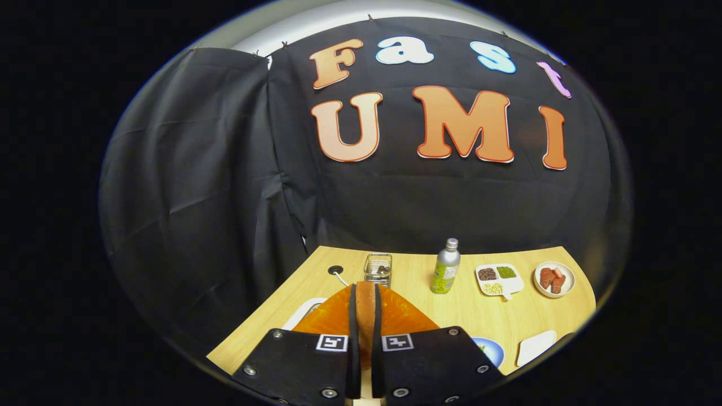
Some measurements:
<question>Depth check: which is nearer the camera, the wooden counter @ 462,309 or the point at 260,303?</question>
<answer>the wooden counter @ 462,309</answer>
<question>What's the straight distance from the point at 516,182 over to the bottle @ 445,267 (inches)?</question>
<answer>18.3 in</answer>
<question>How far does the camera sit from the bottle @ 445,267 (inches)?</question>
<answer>15.7 in</answer>
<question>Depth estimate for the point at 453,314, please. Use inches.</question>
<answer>14.0 in</answer>
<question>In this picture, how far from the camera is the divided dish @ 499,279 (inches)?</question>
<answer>16.8 in</answer>
